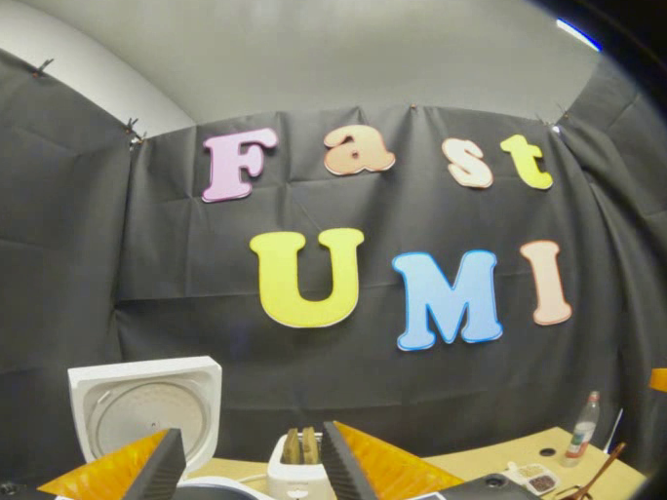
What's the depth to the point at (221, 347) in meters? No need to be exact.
0.86 meters or so.
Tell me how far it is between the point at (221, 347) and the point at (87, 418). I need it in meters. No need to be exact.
Around 0.60 meters, point to point.
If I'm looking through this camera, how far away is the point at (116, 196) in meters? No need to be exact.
Depth: 1.03 meters.
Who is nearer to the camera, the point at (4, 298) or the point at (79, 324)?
The point at (4, 298) is the nearer one.
